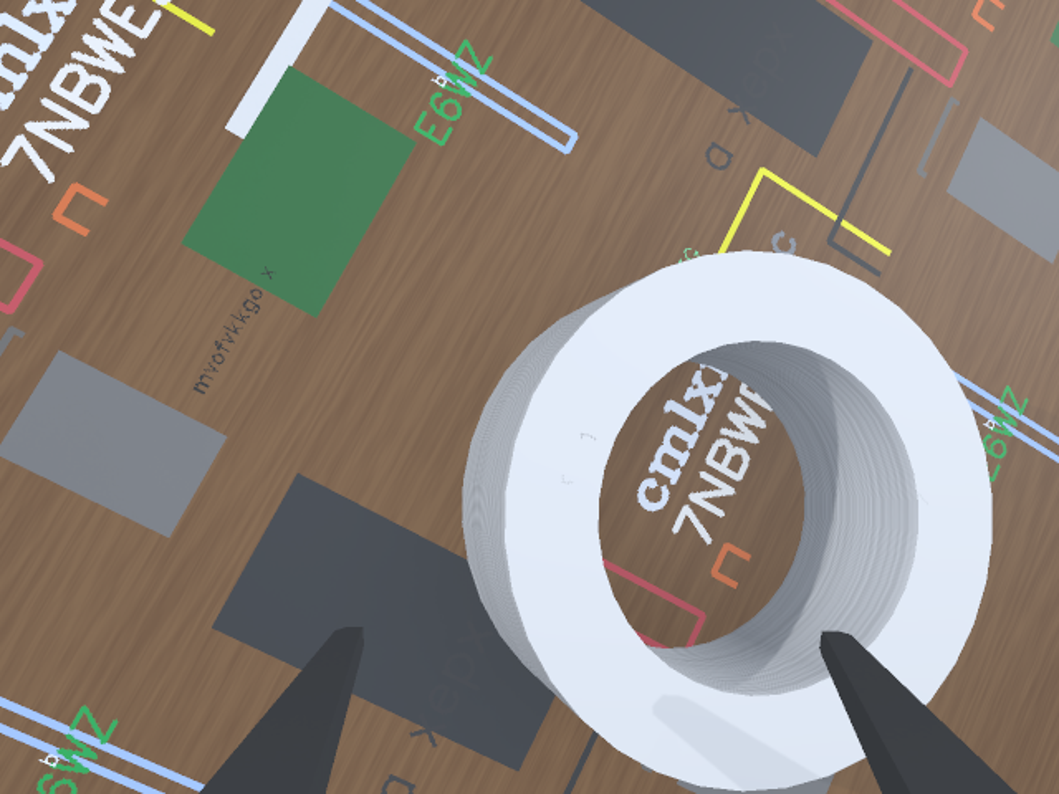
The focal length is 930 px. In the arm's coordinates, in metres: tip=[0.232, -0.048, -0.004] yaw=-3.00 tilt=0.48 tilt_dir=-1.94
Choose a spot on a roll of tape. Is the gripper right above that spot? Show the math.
Roll of tape: pixel (852, 554)
Going straight down, the gripper lands at: (528, 596)
Offset right in the image: about 0.089 m
Offset up in the image: about 0.005 m
Image right, in the arm's axes = (cos(yaw), sin(yaw)) = (cos(-3.00), sin(-3.00)) = (-0.990, -0.141)
Image up, in the arm's axes = (-sin(yaw), cos(yaw)) = (0.141, -0.990)
Move = offset right * image right + offset up * image up = 0.089 * (-0.990, -0.141) + 0.005 * (0.141, -0.990) = (-0.087, -0.017) m
Target = tip + move = (0.232, -0.048) + (-0.087, -0.017) = (0.145, -0.065) m
Distance to move = sqrt((-0.087)^2 + (-0.017)^2) = 0.089 m
Lined up (within 0.02 m)? 0.089 >= 0.02, so no
